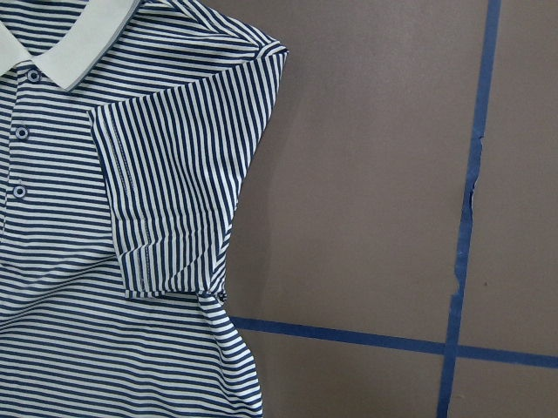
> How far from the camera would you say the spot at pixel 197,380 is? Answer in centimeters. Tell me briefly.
The distance from the camera to the spot at pixel 197,380 is 33.1 cm.
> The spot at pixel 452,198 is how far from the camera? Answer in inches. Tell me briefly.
Measured from the camera, the spot at pixel 452,198 is 13.0 in away.
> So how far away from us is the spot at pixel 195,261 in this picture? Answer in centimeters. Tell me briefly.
Along the camera's viewing axis, the spot at pixel 195,261 is 31.2 cm out.
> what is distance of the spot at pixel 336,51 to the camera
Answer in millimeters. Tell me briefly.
The z-distance from the camera to the spot at pixel 336,51 is 337 mm.
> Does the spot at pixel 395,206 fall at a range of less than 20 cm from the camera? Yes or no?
No
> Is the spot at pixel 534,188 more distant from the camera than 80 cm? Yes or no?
No
